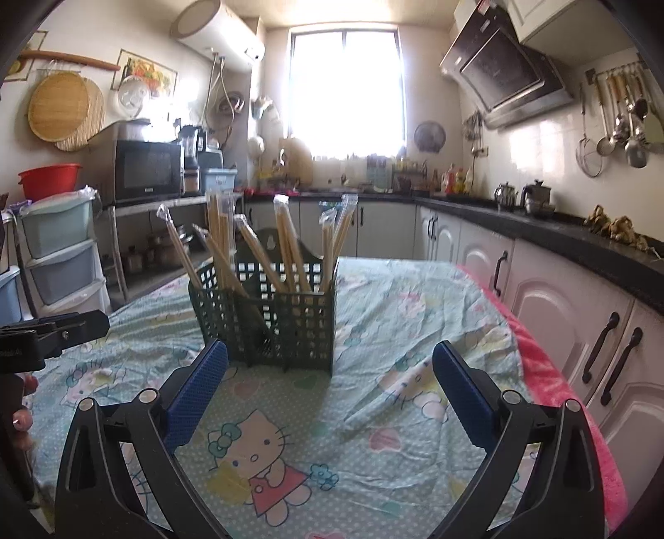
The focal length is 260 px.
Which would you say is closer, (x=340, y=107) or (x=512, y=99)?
(x=512, y=99)

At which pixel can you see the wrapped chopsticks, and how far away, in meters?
[286, 244], 0.304 meters

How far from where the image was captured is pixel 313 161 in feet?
7.11

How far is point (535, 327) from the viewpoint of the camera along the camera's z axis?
0.40 metres

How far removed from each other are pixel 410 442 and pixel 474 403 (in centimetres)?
16.5

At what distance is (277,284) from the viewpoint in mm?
265

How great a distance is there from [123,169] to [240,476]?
1073 mm

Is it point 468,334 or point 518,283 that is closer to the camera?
point 468,334

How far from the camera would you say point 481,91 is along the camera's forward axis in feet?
3.54

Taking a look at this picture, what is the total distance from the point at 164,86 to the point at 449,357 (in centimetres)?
196.1

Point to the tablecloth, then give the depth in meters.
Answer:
(374, 435), 0.198 meters

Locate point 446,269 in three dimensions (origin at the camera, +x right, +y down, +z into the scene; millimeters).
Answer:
(316, -9, 643)

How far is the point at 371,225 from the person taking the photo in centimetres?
172.3

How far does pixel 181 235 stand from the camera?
3.637 feet

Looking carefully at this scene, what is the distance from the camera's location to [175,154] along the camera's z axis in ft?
3.08

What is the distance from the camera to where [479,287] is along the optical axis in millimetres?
498

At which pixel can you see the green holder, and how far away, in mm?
(270,328), 280 mm

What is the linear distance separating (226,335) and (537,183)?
1295mm

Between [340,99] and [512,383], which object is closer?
[512,383]

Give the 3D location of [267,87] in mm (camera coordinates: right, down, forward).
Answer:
(-608, -1815, 1956)
